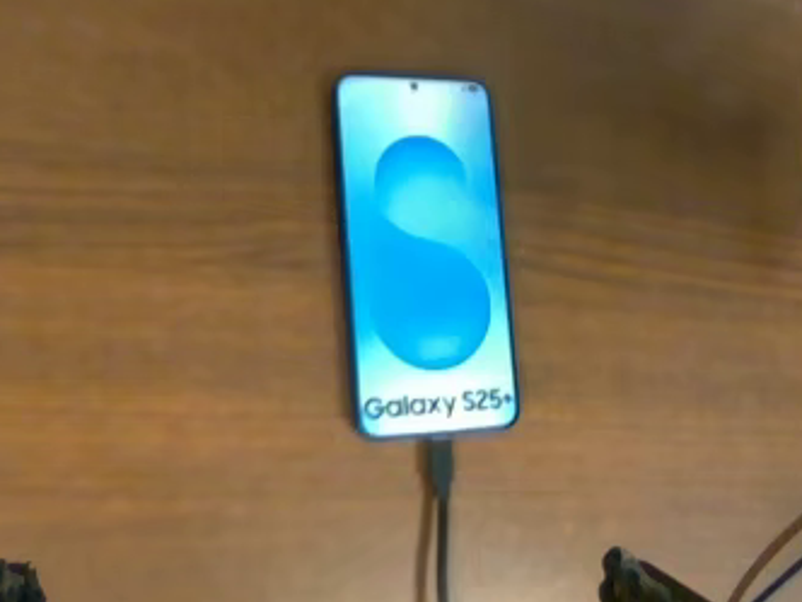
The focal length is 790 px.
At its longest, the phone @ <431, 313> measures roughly 157 mm.
